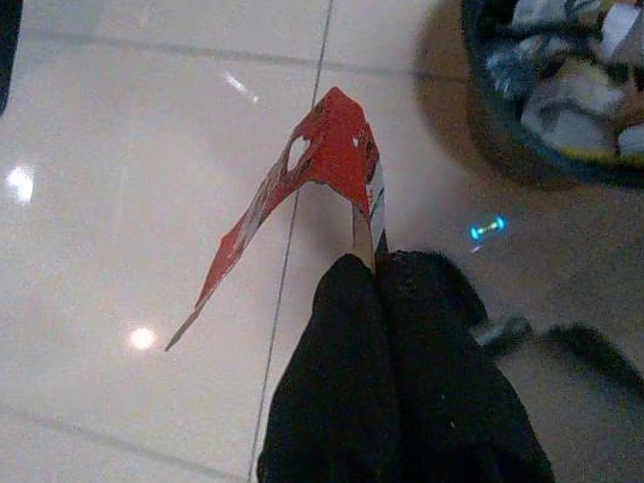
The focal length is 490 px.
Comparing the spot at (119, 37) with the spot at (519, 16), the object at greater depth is the spot at (119, 37).
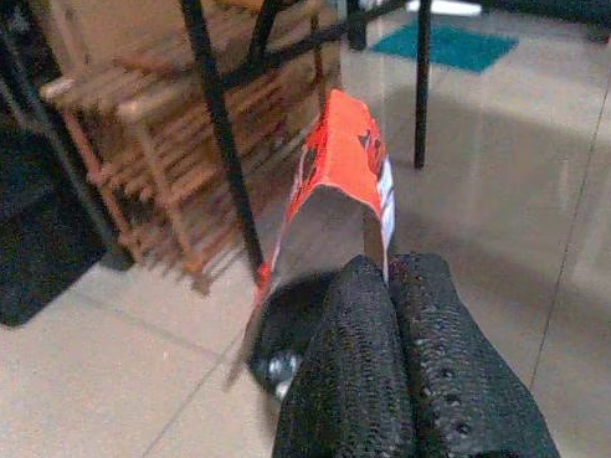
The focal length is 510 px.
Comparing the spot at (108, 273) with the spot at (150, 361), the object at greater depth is the spot at (108, 273).
